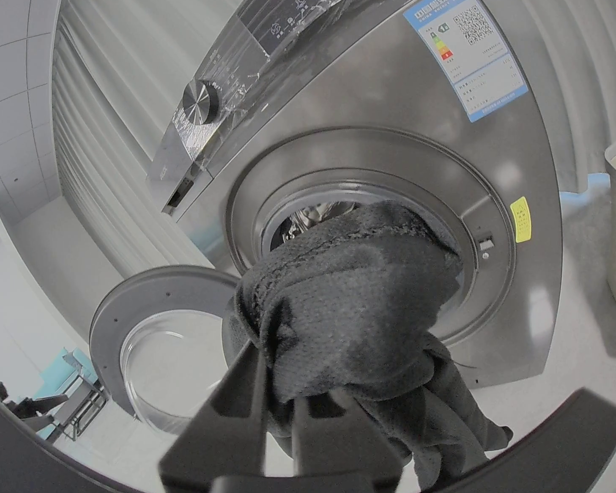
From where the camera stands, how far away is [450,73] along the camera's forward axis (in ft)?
0.445

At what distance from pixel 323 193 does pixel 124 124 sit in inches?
57.32

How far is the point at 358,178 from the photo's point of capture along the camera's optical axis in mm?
242

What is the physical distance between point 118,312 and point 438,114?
0.561m

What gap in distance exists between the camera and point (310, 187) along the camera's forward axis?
0.876ft

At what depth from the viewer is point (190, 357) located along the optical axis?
363 mm

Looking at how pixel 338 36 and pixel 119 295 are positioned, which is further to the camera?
pixel 119 295

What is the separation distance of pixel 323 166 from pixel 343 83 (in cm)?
9.6

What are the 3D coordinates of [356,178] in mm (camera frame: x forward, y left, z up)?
(243, -57, 76)

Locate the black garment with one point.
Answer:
(353,316)

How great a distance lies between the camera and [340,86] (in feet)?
0.567

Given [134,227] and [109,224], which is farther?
[109,224]

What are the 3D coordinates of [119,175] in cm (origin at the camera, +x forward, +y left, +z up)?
(125.9, 145.3, 51.8)

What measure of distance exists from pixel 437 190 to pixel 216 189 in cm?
30.1

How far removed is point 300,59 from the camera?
0.163m

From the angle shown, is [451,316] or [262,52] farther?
[451,316]

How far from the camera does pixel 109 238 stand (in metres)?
2.225

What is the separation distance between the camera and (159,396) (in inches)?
14.50
